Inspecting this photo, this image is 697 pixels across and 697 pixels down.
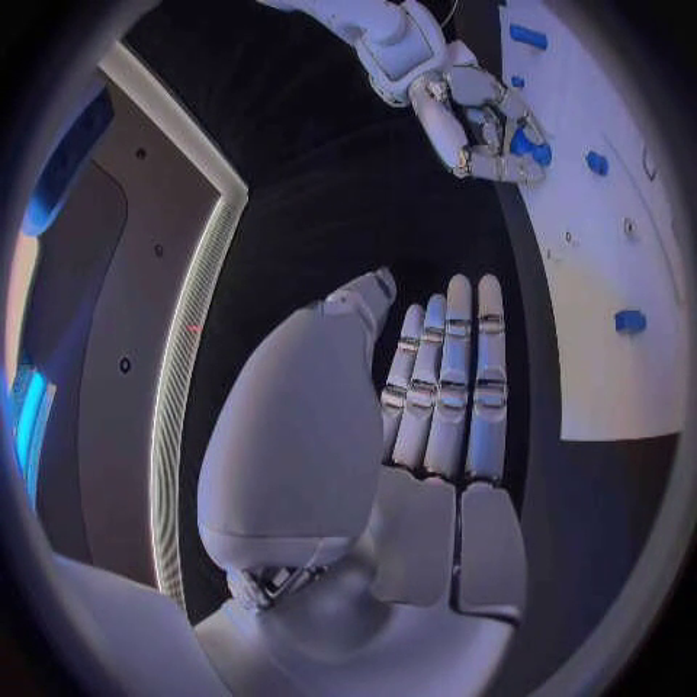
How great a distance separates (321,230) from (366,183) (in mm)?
292

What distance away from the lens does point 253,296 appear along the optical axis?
101.5 cm

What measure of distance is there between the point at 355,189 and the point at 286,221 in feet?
1.479

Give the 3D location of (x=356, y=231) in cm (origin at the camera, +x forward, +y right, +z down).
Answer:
(80.0, 1.9, -40.5)

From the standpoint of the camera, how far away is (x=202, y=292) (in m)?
1.220

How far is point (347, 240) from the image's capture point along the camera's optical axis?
0.809 metres

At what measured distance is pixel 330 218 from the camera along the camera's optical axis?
2.922 ft

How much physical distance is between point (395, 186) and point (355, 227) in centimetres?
24.1

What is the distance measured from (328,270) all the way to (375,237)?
0.224 m

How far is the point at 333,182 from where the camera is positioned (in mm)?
963

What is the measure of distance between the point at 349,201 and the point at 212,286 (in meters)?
1.138

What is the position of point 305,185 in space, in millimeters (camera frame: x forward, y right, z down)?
(1084, -295, -837)

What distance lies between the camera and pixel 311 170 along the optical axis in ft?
3.639

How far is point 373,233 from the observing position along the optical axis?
0.756 metres

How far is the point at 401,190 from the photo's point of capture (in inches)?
29.23

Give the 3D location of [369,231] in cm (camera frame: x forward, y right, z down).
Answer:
(76.7, 7.3, -39.0)

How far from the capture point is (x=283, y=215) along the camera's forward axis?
1.099m

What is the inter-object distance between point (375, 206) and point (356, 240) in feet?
0.519
